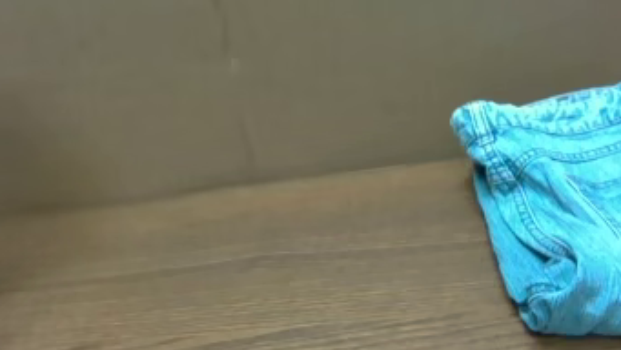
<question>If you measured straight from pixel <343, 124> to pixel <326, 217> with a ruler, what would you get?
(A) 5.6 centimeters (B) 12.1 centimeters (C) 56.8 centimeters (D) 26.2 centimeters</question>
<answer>B</answer>
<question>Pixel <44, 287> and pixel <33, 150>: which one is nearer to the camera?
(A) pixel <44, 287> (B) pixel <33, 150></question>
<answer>A</answer>
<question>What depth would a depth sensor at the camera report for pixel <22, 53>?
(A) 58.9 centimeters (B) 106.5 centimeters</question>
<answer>A</answer>
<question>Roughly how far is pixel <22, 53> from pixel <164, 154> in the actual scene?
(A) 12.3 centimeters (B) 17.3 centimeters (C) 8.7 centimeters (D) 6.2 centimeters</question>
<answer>B</answer>
